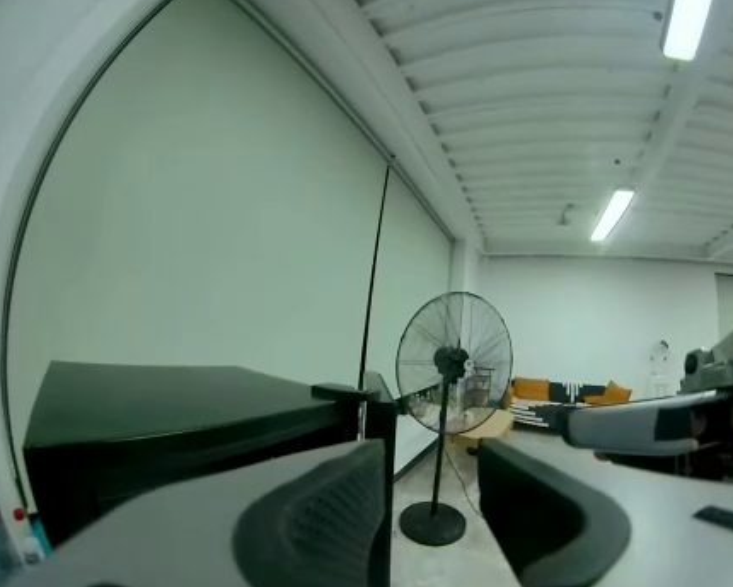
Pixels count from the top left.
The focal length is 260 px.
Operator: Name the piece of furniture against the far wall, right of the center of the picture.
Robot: It is a sofa with orange cushions and black-and-white patterned fabric.
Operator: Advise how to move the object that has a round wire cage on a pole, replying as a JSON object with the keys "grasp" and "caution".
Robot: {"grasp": "Hold the pole firmly and keep the round base steady while moving it", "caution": "Switch it off and unplug it first, keep fingers out of the cage, and watch for the trailing cord"}
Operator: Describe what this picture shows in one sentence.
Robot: A wide-angle view from a gripper shows a white-walled room with large pale blinds, a black pedestal fan, a dark cabinet, and a sofa with orange cushions in the background under bright ceiling lights.
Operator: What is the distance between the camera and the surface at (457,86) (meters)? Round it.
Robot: 1.5 m
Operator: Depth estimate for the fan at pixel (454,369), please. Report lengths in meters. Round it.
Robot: 1.3 m
